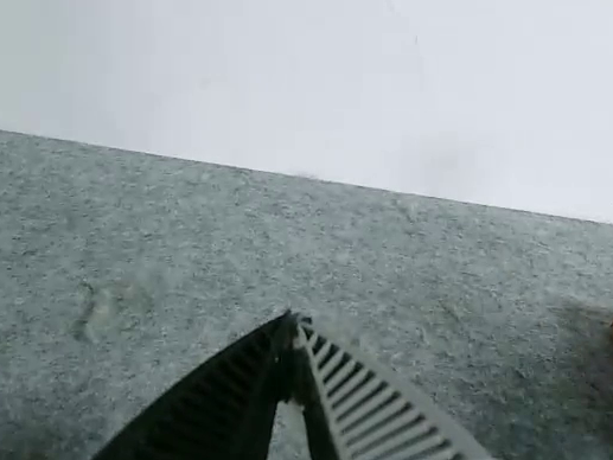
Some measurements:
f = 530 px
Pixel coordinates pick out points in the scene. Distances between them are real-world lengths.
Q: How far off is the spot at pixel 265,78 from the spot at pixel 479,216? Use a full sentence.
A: A string stretched from the spot at pixel 479,216 to the spot at pixel 265,78 would measure 22.0 cm.
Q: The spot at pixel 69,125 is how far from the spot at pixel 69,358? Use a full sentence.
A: The distance separating the spot at pixel 69,358 and the spot at pixel 69,125 is roughly 25.7 cm.
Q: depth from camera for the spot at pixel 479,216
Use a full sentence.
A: The picture puts the spot at pixel 479,216 at a depth of 47.1 cm.
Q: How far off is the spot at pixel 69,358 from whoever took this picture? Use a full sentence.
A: In camera coordinates, the spot at pixel 69,358 has a depth of 26.6 cm.
